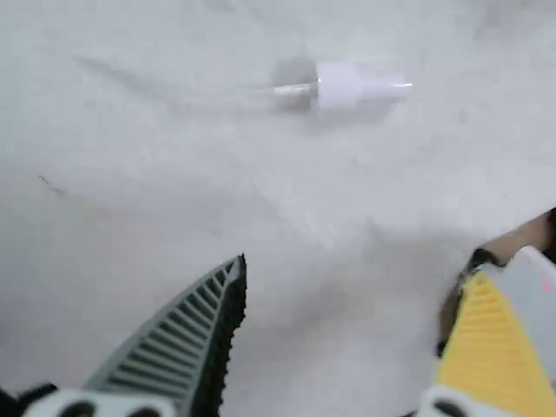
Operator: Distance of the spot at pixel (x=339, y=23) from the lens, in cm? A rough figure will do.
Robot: About 17 cm.
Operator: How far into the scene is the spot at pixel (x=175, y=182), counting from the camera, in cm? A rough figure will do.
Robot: About 19 cm.
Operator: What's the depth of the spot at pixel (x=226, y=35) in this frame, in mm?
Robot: About 165 mm.
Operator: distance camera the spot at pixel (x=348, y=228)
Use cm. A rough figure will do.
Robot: About 21 cm.
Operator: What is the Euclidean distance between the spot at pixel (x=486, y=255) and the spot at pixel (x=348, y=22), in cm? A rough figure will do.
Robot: About 14 cm.
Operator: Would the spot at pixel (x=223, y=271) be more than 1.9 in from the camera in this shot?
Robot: Yes.
